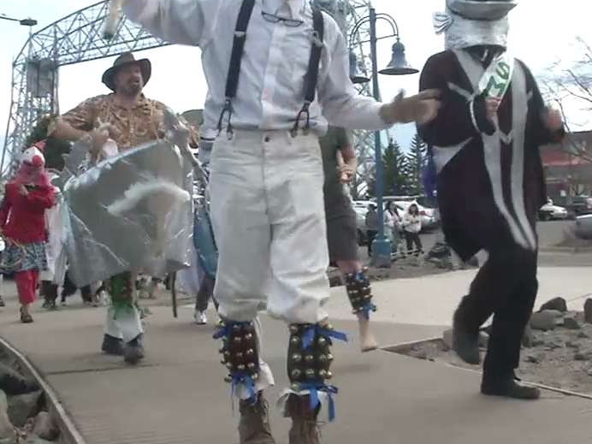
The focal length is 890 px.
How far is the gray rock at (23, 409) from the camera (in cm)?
435.5
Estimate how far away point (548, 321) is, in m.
6.426
